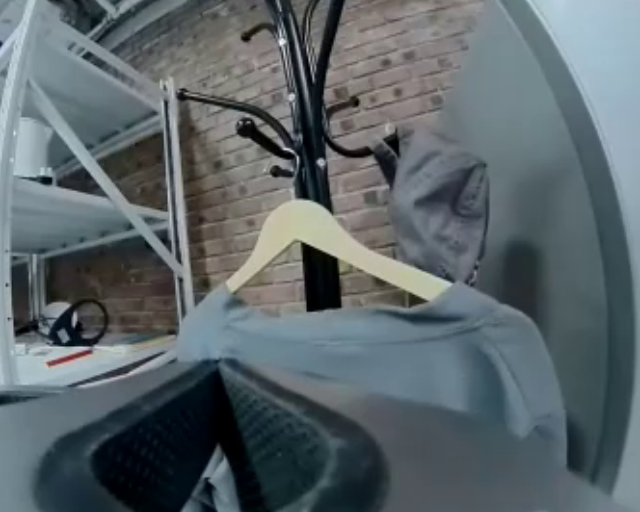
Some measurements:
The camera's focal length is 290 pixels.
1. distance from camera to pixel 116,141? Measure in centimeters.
Approximately 97.6 cm
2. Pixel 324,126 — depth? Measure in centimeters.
Approximately 38.9 cm
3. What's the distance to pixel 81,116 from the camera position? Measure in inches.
Approximately 29.9 in
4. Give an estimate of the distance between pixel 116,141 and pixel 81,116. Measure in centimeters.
Approximately 21.9 cm
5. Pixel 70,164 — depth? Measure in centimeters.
Approximately 103.2 cm
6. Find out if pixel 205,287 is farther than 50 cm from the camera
Yes
